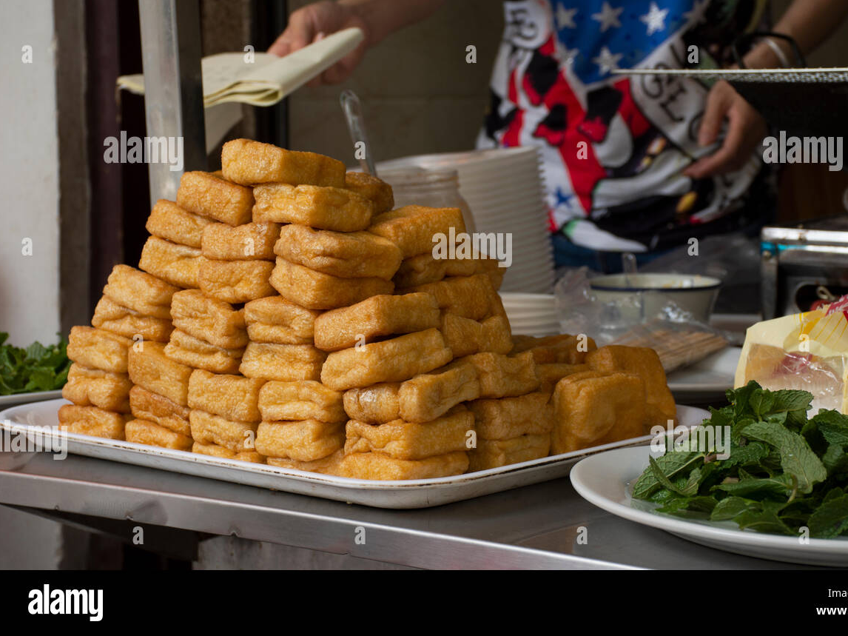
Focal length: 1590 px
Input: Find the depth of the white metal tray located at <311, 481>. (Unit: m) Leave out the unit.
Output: 1.17
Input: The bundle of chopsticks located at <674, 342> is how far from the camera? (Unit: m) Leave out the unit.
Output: 1.51
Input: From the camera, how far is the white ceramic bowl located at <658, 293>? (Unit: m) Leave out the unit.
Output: 1.65
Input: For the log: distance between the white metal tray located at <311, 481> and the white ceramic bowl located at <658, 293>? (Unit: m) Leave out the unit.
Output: 0.59
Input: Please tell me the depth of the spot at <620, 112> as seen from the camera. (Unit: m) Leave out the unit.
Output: 2.28
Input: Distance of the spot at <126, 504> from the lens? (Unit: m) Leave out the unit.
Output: 1.21
